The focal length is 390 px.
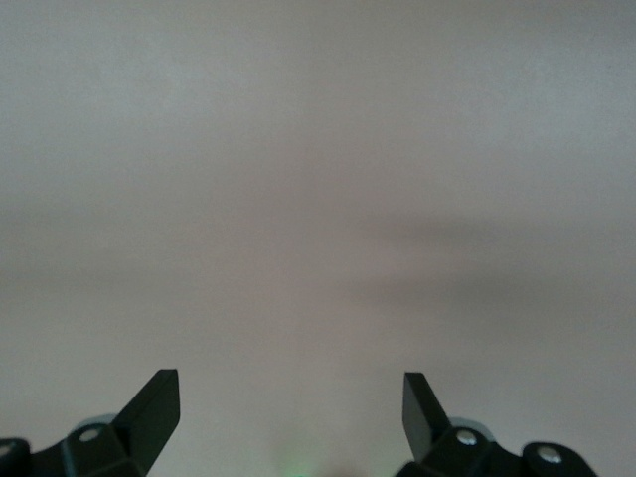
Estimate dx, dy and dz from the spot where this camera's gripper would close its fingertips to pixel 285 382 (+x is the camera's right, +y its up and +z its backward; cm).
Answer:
(-4.3, -15.8, -42.4)

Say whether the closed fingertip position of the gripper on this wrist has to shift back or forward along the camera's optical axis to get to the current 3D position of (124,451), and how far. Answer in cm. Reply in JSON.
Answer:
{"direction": "back", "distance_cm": 5.6}

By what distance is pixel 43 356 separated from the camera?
1.894ft

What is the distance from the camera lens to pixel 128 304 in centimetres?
55.8

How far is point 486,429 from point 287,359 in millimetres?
335

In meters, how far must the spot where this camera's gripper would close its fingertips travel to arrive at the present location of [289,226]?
0.380

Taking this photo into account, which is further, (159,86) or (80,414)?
(80,414)

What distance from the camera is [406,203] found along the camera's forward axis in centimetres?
52.9

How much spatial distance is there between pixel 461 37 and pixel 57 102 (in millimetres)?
521

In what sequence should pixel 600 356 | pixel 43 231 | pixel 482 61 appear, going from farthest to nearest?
pixel 600 356 → pixel 43 231 → pixel 482 61

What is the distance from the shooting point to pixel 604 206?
0.528 meters

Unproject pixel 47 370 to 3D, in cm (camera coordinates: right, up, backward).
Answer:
(-41.8, -19.9, -58.3)

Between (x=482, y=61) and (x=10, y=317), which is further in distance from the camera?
(x=10, y=317)

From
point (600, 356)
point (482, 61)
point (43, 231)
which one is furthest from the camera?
point (600, 356)

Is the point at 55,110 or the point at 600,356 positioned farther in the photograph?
the point at 600,356

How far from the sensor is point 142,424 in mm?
119

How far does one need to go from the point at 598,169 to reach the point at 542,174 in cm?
7.7

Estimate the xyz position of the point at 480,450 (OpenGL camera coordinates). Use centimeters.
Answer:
(4.1, -5.5, -9.9)

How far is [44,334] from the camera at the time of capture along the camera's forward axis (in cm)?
56.9

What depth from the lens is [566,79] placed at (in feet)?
1.604

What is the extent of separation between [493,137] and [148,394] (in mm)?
512

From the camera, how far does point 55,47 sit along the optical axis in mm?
473

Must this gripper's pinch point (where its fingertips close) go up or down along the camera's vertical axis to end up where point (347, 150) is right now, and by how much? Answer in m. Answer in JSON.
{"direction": "up", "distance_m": 0.179}

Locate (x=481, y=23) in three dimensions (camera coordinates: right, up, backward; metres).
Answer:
(0.200, 0.270, -0.474)

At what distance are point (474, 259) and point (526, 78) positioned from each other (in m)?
0.247

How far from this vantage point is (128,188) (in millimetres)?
518

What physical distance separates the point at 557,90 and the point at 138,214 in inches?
22.86
